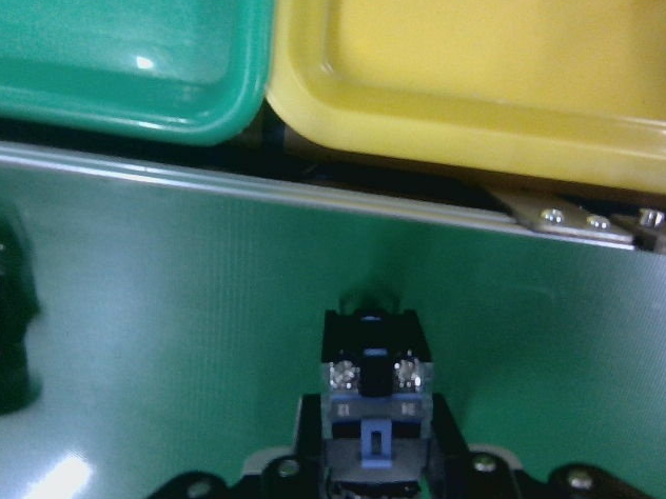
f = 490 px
What is the distance between the camera and the surface at [289, 17], in centimeters?
Approximately 17.1 centimetres.
Compute the depth of the surface at [82, 108] in camera coordinates. I need it in centimeters.
Approximately 18.3 centimetres.
does the camera sit more than 7.7 centimetres from the surface at [316, 14]
Yep.
